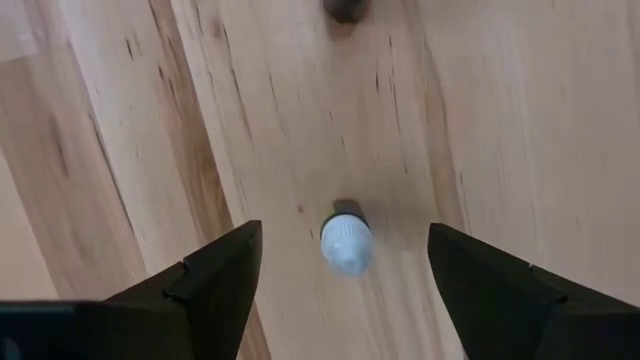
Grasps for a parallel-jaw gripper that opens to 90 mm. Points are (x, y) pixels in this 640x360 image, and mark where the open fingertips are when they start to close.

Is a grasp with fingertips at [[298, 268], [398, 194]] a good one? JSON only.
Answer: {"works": true}

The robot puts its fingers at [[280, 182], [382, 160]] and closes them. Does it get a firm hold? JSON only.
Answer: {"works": false, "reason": "misses"}

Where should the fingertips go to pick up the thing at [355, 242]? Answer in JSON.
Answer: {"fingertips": [[293, 236], [392, 215]]}

